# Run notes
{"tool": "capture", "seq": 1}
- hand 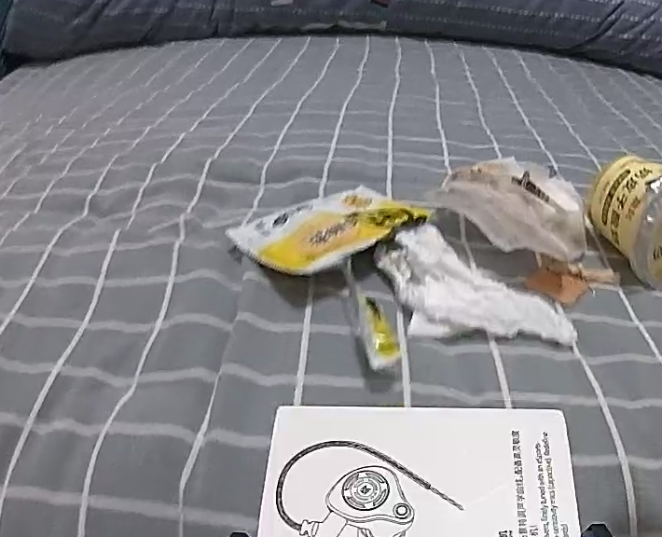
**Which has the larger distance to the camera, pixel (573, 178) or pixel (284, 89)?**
pixel (284, 89)

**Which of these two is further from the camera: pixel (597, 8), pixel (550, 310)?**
pixel (597, 8)

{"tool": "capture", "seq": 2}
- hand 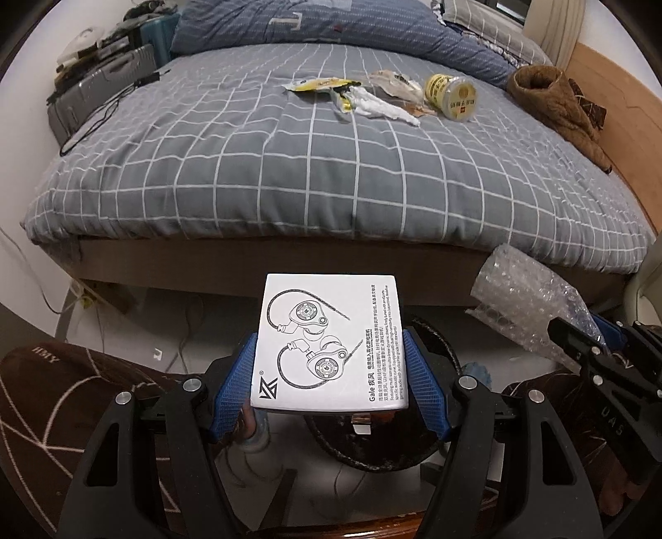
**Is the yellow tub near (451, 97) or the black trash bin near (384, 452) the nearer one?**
the yellow tub

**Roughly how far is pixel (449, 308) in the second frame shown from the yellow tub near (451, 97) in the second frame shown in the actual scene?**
approximately 59 cm

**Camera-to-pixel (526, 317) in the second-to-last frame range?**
approximately 30 cm

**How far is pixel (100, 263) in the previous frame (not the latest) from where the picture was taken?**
approximately 36 cm

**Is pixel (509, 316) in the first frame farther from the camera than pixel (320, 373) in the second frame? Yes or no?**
yes

